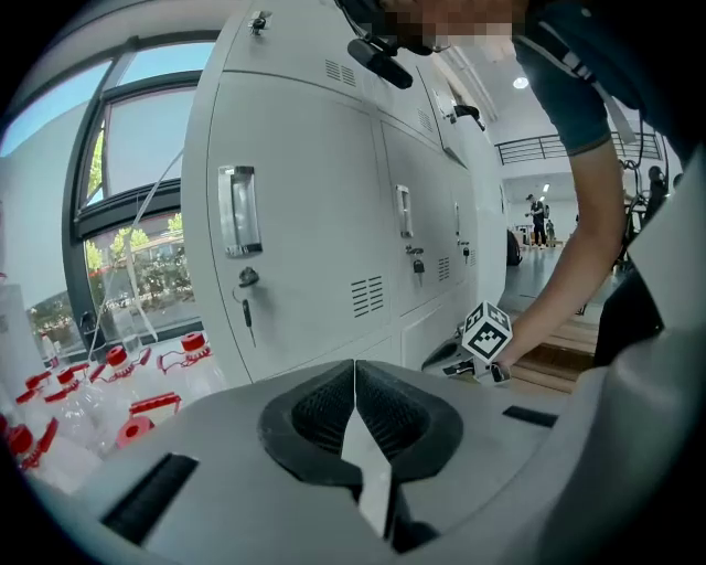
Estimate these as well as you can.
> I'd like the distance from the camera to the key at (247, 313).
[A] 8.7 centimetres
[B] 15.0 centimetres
B
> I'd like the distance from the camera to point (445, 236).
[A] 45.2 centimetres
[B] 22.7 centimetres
A
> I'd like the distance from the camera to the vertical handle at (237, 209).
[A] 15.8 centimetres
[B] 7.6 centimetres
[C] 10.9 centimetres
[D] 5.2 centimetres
A
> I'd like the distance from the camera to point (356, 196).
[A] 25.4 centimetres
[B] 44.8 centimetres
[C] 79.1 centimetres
A
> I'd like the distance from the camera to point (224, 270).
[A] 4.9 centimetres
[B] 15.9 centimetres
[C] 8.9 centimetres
B
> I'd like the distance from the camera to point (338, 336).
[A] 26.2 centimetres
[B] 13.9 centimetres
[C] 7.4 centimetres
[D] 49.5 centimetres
A
